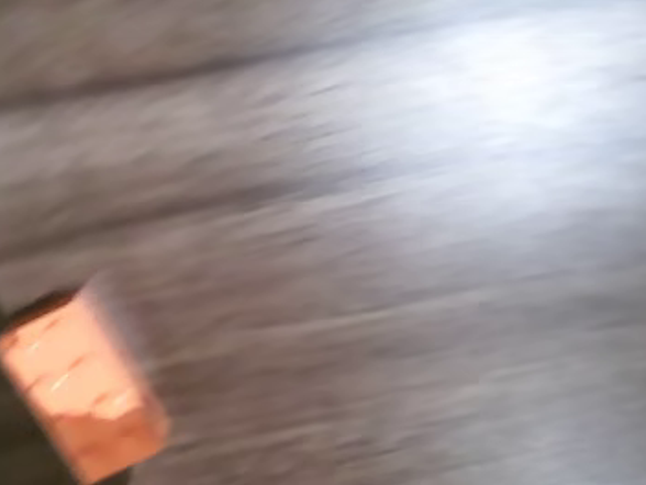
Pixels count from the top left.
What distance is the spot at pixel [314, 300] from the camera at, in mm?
127 mm
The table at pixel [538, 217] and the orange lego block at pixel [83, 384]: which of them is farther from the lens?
The table
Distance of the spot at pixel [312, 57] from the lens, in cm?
12.3 cm
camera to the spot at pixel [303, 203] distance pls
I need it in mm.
124 mm
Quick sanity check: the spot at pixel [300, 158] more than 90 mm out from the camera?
Yes
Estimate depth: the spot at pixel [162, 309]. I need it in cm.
12.0 cm
